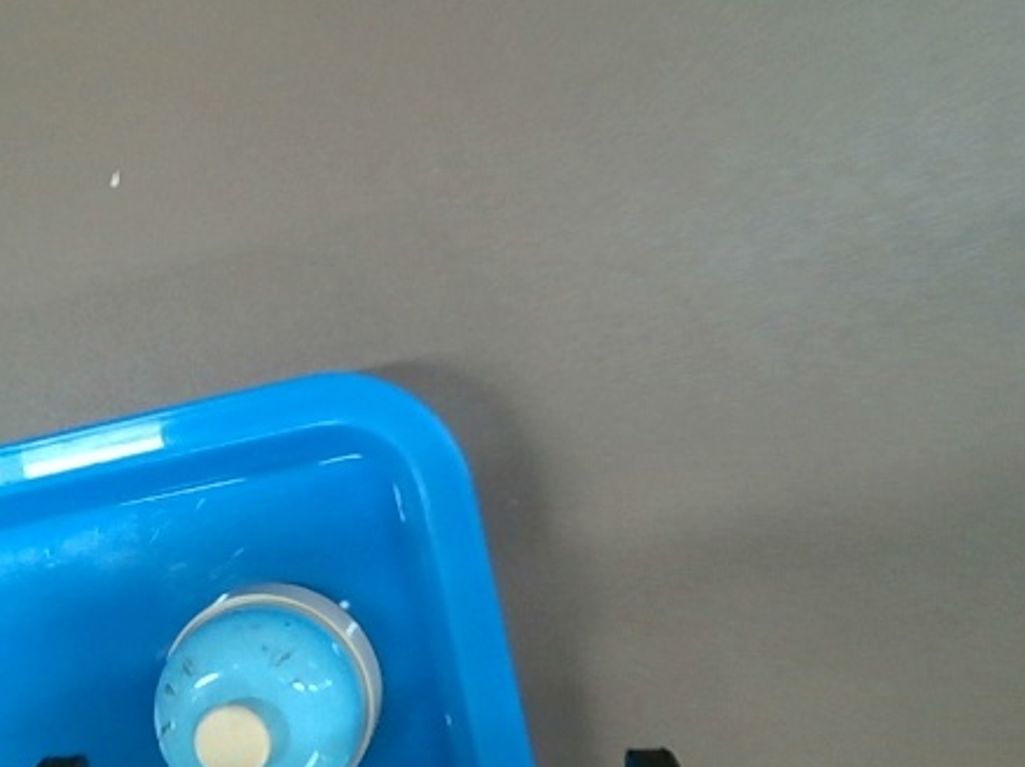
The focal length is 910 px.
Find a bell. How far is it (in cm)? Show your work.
Pixel: (267, 700)
Edges: (155, 702), (380, 702)
Span in the image = 380 − 155 = 225 px
Physical span ≈ 6.2 cm
Depth = focal length × physical span / span in the image = 910 × 6.2 / 225 = 25.1 cm
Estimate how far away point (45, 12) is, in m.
0.28
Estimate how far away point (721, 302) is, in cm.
25.4
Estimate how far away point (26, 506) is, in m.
0.27
